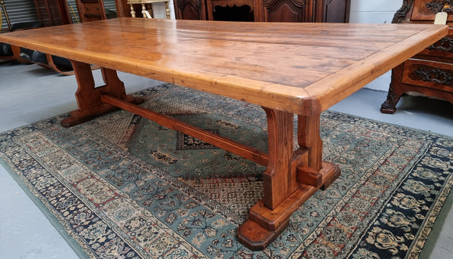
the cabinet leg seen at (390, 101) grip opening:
0.10 meters
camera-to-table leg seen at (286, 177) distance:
2.23 meters
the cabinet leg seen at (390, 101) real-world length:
0.23 meters
